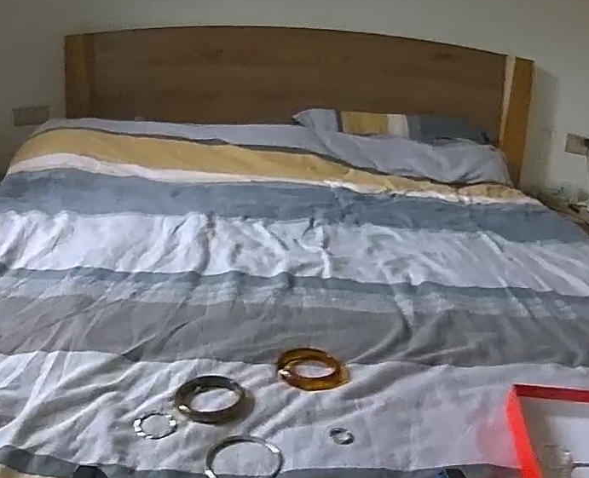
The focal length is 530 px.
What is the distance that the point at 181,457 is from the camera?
44.5cm

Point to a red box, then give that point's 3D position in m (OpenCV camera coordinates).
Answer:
(528,463), at (0.228, 0.204, 0.432)

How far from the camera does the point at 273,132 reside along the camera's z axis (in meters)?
1.770

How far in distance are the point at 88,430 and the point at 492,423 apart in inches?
16.89

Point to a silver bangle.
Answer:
(245,463)

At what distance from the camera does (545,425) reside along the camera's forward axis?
520 millimetres

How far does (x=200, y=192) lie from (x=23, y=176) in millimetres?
553

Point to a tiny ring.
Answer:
(343,434)

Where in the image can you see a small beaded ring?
(153,424)

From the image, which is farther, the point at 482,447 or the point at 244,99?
the point at 244,99

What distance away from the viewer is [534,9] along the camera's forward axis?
1941 millimetres

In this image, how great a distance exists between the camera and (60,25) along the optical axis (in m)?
1.901

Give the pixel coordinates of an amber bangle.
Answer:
(314, 370)

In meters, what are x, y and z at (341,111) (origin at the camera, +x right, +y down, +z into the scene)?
(0.182, -0.499, 1.998)

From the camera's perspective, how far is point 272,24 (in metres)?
1.952

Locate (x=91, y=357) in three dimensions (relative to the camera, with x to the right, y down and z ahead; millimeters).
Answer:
(-242, 135, 582)

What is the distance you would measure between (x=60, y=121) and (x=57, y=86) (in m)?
0.390

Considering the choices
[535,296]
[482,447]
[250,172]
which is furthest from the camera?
[250,172]

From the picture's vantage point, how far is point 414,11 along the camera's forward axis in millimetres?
1947

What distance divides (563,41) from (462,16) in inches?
18.91

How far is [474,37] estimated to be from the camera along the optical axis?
1.979m

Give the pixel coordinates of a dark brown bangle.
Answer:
(207,399)

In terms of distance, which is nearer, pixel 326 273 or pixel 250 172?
pixel 326 273
